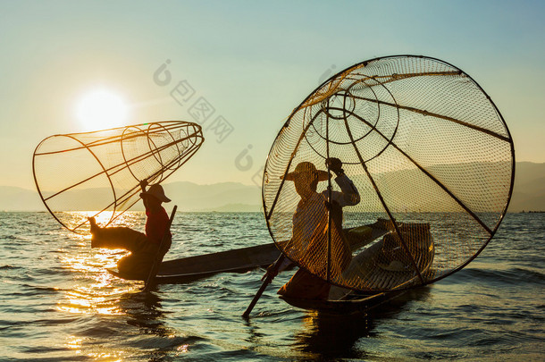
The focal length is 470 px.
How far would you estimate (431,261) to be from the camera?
5.92 meters

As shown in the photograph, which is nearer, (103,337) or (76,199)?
(103,337)

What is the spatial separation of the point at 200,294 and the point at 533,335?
216 inches

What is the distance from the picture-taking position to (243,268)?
37.3 ft

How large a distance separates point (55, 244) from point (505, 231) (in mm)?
26871

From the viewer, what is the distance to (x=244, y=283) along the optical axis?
32.4 feet

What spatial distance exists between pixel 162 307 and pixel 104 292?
74.6 inches

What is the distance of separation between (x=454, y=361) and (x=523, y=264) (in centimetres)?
939

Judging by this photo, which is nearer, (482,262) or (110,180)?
(110,180)

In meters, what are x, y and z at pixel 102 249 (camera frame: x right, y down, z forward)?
(-6.97, 2.82, 19.27)

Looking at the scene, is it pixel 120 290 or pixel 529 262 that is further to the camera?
pixel 529 262

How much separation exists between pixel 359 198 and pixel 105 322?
3794mm

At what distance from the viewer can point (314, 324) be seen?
636cm

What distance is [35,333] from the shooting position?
228 inches

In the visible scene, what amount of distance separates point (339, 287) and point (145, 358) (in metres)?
2.39

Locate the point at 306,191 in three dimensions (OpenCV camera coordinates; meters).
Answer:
(0.44, 0.14, 6.12)

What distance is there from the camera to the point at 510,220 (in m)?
60.0

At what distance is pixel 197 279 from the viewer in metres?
10.4

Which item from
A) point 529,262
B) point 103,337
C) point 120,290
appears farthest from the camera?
point 529,262

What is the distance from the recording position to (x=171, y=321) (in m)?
6.62

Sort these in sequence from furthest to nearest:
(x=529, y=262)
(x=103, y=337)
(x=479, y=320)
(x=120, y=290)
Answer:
(x=529, y=262) > (x=120, y=290) > (x=479, y=320) > (x=103, y=337)

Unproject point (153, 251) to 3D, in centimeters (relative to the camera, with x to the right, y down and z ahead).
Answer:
(-224, 132, 882)

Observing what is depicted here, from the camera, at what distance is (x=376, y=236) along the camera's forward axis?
27.6 ft
